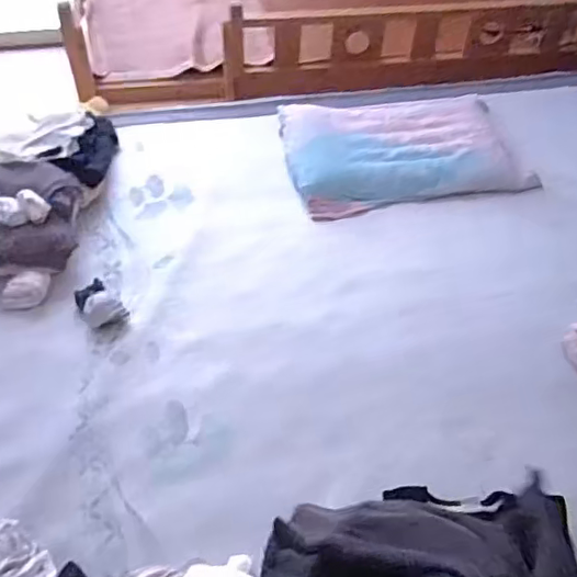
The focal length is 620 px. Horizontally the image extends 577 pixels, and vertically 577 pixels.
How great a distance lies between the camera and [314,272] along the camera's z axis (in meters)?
1.552

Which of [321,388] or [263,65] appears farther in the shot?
[263,65]

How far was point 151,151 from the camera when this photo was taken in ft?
5.645

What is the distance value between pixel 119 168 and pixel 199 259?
384 mm

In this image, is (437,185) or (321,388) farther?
(437,185)

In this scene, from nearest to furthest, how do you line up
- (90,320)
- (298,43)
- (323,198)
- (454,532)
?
(454,532) < (90,320) < (323,198) < (298,43)

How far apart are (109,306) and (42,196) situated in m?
0.324

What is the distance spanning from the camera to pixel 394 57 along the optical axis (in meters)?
2.094

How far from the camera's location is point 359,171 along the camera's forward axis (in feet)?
5.274

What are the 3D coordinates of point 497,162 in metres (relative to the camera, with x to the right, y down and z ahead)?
(0.556, -0.334, 1.645)

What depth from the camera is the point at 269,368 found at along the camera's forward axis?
1317 millimetres

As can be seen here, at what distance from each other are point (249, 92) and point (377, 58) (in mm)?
448

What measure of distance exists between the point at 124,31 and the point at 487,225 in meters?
1.419

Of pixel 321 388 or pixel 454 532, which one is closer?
pixel 454 532

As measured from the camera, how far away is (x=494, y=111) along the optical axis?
1924 millimetres

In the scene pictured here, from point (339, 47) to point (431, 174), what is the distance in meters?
0.686

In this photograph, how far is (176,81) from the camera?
2084 millimetres

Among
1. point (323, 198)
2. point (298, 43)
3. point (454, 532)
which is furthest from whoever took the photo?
point (298, 43)

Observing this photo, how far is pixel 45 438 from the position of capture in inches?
44.88

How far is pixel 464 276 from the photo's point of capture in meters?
1.608

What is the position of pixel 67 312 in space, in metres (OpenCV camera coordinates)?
(-0.475, 0.051, 1.329)

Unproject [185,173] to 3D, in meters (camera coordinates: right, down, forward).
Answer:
(-0.275, -0.307, 1.657)

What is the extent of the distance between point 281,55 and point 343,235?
30.29 inches
